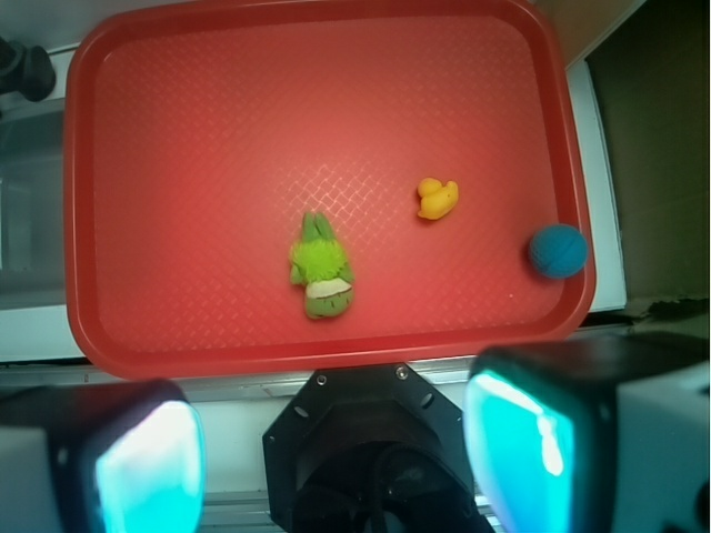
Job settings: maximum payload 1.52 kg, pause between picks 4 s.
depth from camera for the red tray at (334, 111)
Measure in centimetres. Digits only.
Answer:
29.9
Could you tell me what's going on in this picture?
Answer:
A red tray holds a green figure with long ears, a small yellow duck and a textured blue ball. The camera looks down from above, with two gripper fingers glowing cyan at the bottom of the view. The tray sits on a pale surface, with some dark equipment at the edges.
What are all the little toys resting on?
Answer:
A red tray
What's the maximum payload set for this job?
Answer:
The maximum payload is set to 1.52 kg.
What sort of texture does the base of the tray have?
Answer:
A fine crisscross, diamond-like pattern
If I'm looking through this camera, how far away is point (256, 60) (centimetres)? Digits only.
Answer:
30.0
